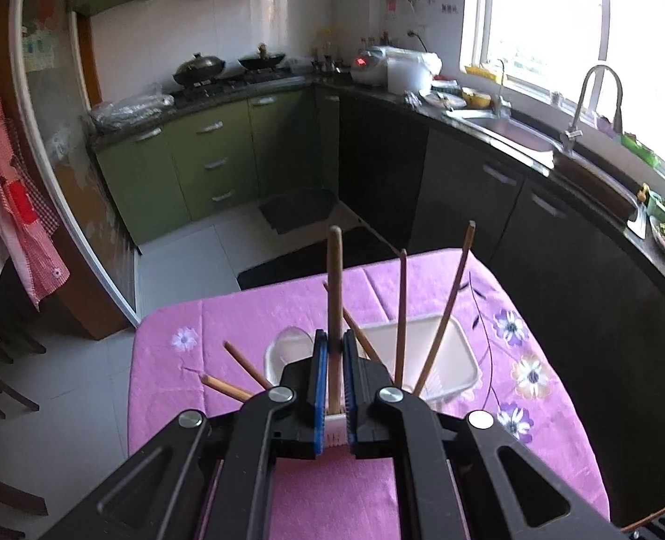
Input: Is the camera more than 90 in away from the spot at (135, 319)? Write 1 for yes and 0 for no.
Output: 0
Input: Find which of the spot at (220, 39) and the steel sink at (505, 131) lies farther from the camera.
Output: the spot at (220, 39)
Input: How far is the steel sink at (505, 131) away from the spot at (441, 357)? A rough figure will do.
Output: approx. 122 cm
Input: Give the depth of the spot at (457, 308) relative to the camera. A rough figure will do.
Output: approx. 40 cm
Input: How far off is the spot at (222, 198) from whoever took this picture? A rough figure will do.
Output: approx. 163 cm
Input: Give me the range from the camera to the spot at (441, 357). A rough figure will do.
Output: approx. 19 cm
